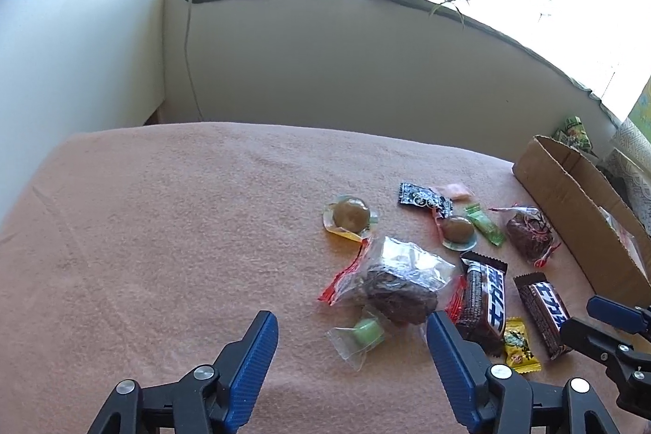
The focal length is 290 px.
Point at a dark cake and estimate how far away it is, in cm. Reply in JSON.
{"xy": [396, 281], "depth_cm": 15.3}
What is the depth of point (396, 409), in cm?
13.1
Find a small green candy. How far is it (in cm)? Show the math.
Pixel: (365, 334)
Opposite edges: (337, 353), (384, 329)
Apparent span = sqrt((384 - 337)**2 + (353 - 329)**2) = 53 px
True span ~ 2.8 cm
Depth = focal length * true span / apparent span = 290 * 2.8 / 53 = 15.3 cm
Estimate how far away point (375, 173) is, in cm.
26.1
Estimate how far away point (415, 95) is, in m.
0.64
